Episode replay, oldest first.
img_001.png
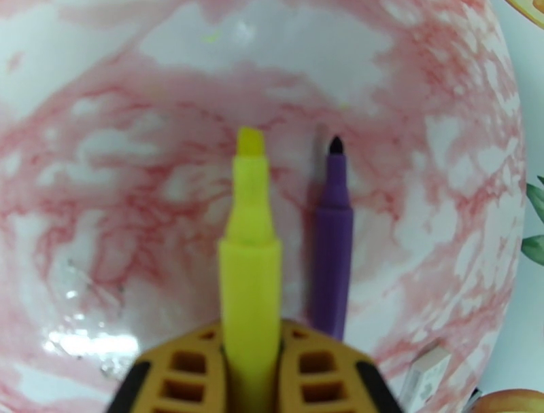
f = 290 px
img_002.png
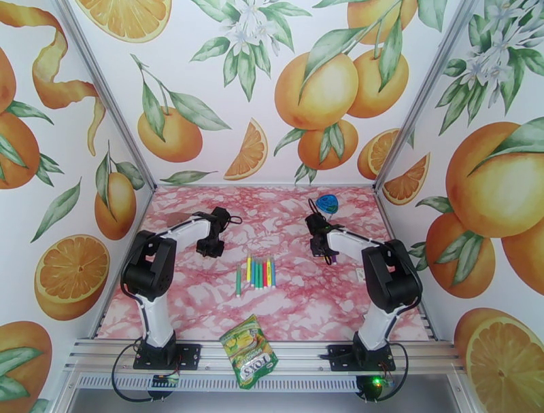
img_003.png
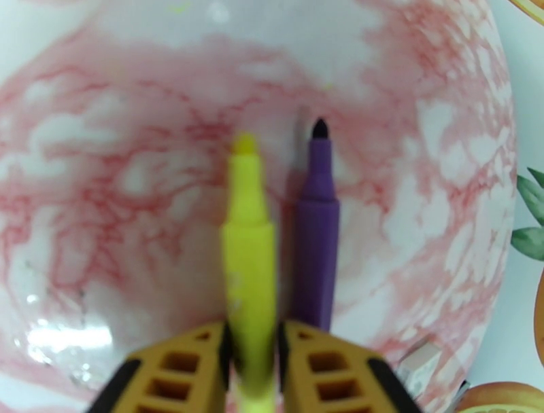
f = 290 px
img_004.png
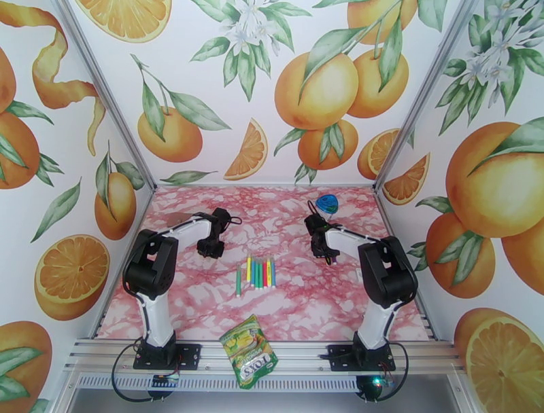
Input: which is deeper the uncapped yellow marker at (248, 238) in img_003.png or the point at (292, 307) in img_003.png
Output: the point at (292, 307) in img_003.png
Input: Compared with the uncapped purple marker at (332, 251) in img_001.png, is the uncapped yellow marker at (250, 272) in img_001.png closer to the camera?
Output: yes
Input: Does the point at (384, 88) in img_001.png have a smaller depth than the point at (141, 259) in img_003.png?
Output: no
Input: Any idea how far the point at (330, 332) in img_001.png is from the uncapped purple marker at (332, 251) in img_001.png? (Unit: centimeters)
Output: 3.5 cm
